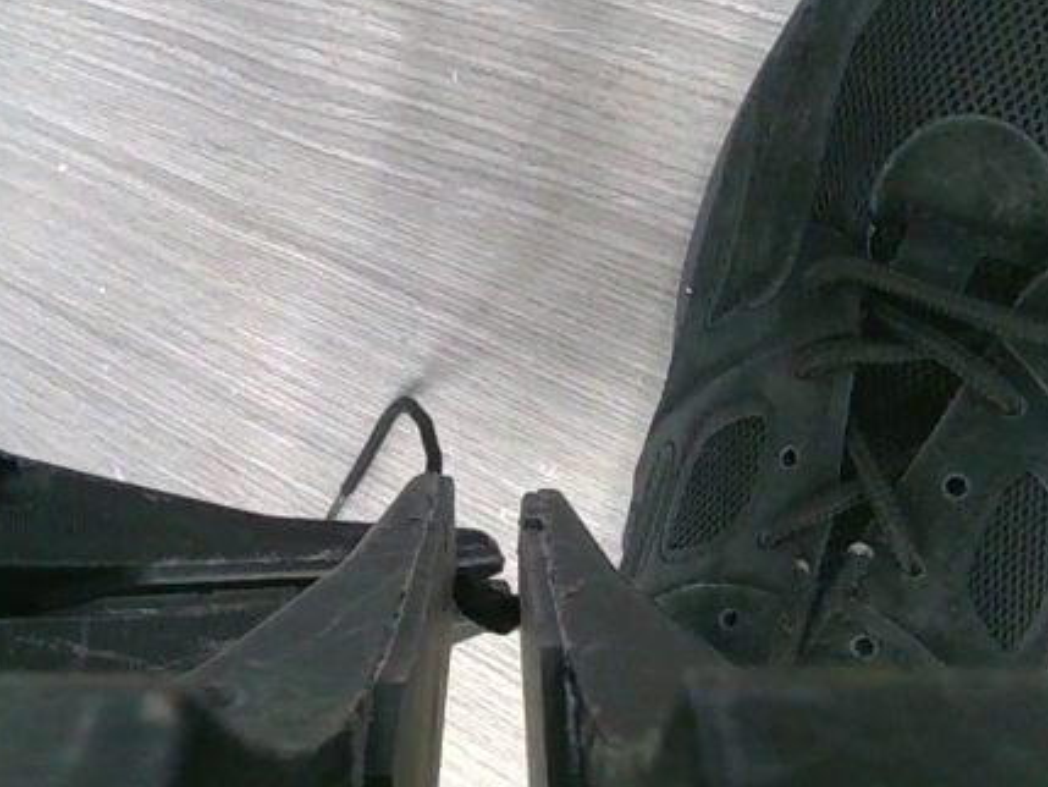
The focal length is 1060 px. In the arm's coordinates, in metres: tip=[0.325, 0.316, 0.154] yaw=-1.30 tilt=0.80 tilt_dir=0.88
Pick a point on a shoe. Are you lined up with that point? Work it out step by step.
Shoe: pixel (997, 186)
Where the gripper would land if lowered vertically: (680, 382)
Offset right in the image ≈ 0.055 m
Offset up in the image ≈ 0.042 m
Image right, in the arm's axes = (cos(yaw), sin(yaw)) = (cos(-1.30), sin(-1.30)) = (0.267, -0.964)
Image up, in the arm's axes = (-sin(yaw), cos(yaw)) = (0.964, 0.267)
Move = offset right · image right + offset up · image up = 0.055 · (0.267, -0.964) + 0.042 · (0.964, 0.267) = (0.055, -0.042) m
New position = tip + move = (0.325, 0.316) + (0.055, -0.042) = (0.380, 0.274) m
Distance to move = √(0.055² + (-0.042)²) = 0.069 m
Lined up (within 0.02 m)? 0.069 ≥ 0.02, so no
